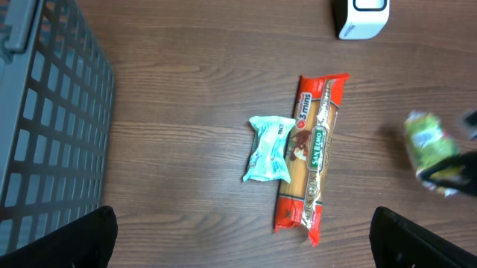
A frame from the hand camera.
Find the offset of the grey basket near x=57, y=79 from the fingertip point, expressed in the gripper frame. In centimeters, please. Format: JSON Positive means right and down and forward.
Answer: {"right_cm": -19, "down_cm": -1, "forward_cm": 18}
